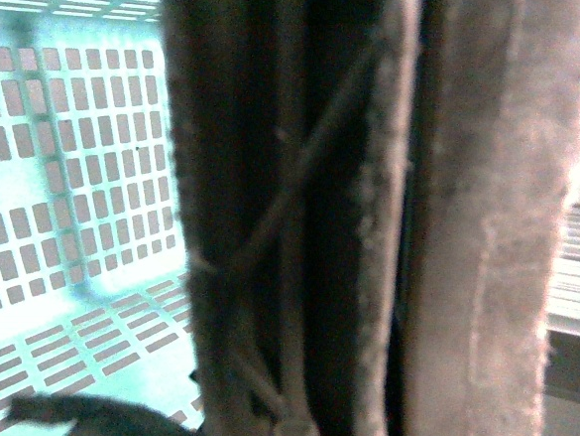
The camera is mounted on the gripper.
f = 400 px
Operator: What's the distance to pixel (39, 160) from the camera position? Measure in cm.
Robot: Depth: 25.6 cm.
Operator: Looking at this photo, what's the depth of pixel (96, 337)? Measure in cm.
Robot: About 28.2 cm from the camera.
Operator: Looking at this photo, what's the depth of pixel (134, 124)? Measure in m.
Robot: That's 0.293 m.
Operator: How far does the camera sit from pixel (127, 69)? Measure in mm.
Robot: 280 mm, roughly.
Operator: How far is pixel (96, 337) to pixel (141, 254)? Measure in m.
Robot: approx 0.071 m
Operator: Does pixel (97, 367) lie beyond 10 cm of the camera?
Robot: Yes.
